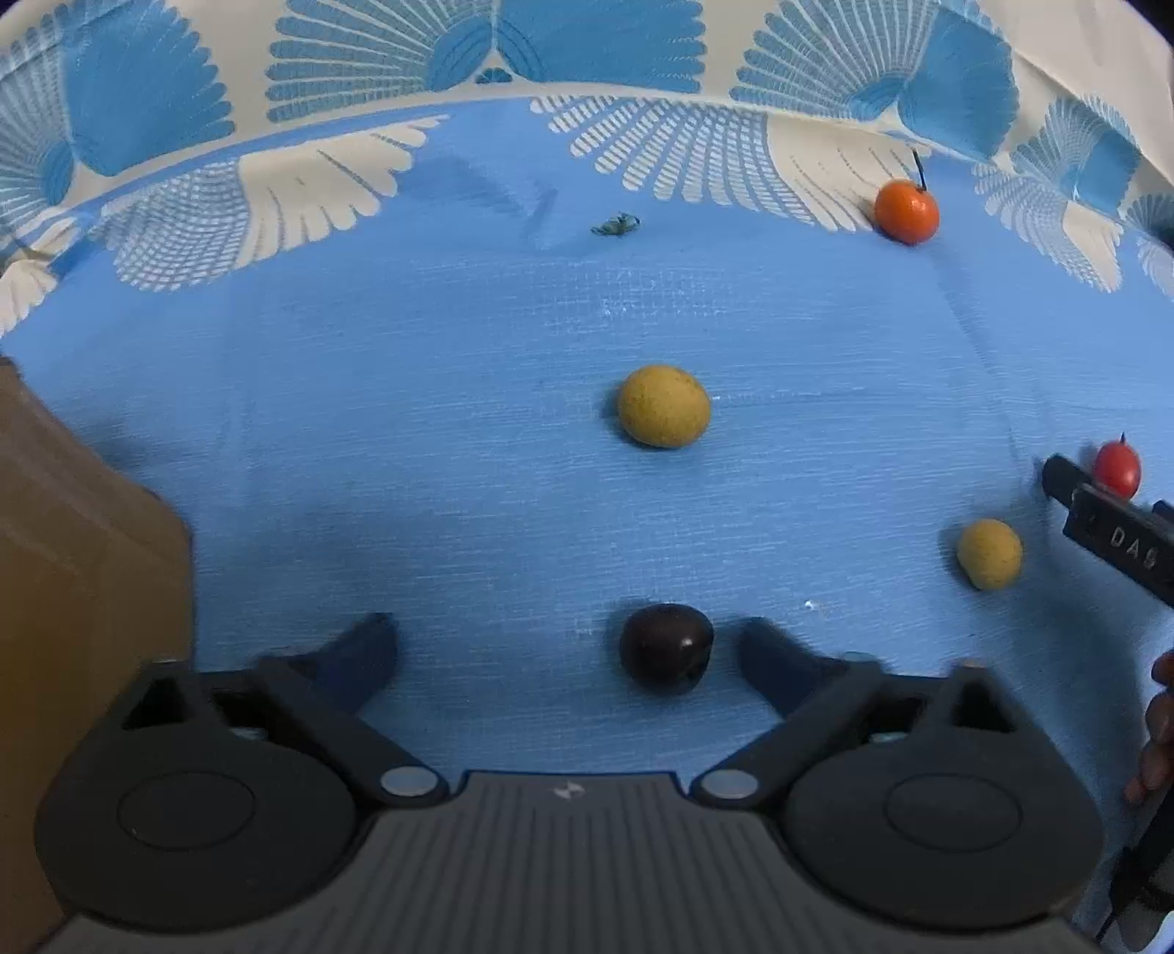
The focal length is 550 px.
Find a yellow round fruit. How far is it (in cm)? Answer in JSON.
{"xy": [662, 406], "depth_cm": 16.2}
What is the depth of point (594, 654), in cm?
14.8
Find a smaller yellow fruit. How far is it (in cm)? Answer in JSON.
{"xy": [989, 555], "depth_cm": 15.1}
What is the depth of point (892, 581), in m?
0.158
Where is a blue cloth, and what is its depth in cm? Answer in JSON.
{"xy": [478, 456], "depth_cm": 17.3}
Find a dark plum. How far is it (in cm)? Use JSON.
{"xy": [666, 646], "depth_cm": 13.4}
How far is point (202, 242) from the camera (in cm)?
22.0
